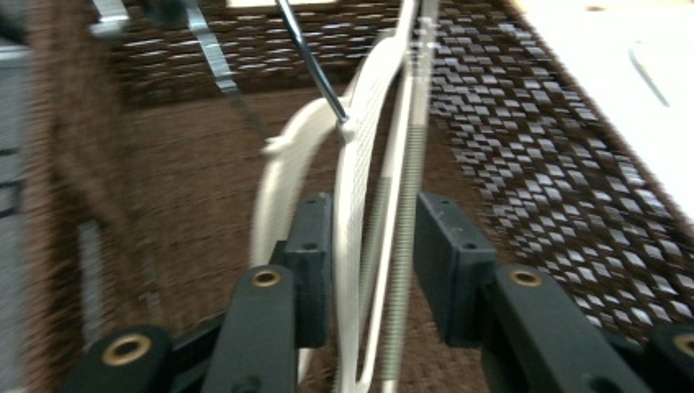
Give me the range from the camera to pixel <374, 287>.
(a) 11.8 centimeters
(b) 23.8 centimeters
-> (b)
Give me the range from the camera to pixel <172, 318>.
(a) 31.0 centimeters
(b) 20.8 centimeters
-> (b)
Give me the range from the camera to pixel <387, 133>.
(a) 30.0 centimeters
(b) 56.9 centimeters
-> (a)
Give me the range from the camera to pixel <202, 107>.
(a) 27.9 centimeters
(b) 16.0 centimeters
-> (a)
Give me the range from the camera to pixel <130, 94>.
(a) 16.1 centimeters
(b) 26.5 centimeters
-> (b)
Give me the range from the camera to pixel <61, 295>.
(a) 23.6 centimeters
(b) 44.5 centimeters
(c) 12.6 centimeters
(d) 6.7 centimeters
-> (c)
